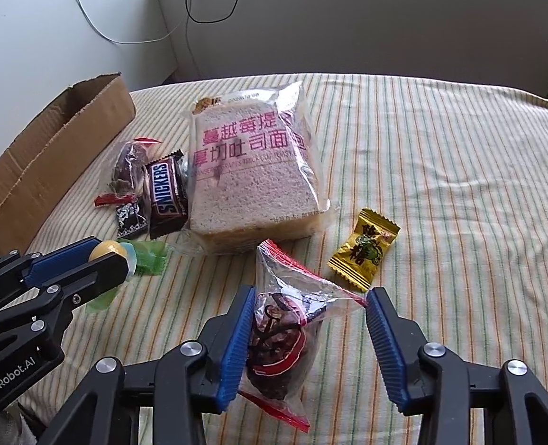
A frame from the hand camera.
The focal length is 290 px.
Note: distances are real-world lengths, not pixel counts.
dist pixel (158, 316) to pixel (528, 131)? ~38.0 cm
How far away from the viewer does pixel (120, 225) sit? ~21.4 cm
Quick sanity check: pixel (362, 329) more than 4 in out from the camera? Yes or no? Yes
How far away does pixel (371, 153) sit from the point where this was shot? ~22.7 cm
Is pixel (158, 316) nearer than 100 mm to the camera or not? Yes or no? No
